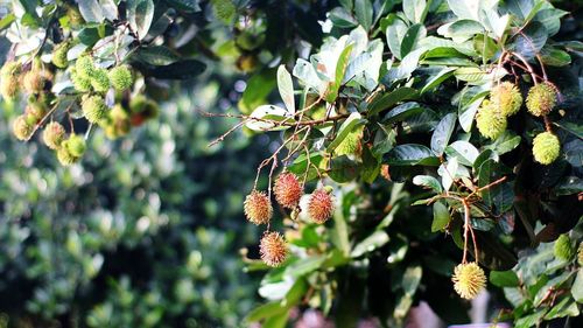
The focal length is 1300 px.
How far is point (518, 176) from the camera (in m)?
1.984
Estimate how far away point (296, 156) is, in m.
1.932
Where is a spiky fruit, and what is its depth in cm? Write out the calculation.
Position in the image: (469, 280)
Edge pixels: (468, 299), (469, 263)
Size in the image = √((469 - 468)² + (299 - 263)²) = 36 px
Physical size ≈ 5.1 cm
Depth = focal length × physical size / size in the image = 1300 × 5.1 / 36 = 184.2 cm
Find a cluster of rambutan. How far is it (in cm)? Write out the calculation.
Position in the image: (286, 201)
Edge pixels: (259, 245), (329, 187)
Size in the image = √((329 - 259)² + (245 - 187)²) = 91 px
Physical size ≈ 13.1 cm
Depth = focal length × physical size / size in the image = 1300 × 13.1 / 91 = 187.1 cm
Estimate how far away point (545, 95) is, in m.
1.799
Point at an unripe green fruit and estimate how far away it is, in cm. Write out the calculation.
Position in the image: (490, 121)
Edge pixels: (483, 104), (497, 137)
Size in the image = √((497 - 483)² + (137 - 104)²) = 36 px
Physical size ≈ 4.9 cm
Depth = focal length × physical size / size in the image = 1300 × 4.9 / 36 = 176.9 cm
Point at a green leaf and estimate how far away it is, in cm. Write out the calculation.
Position in the image: (338, 75)
Edge pixels: (329, 102), (349, 44)
Size in the image = √((349 - 329)² + (102 - 44)²) = 61 px
Physical size ≈ 8.5 cm
Depth = focal length × physical size / size in the image = 1300 × 8.5 / 61 = 181.1 cm
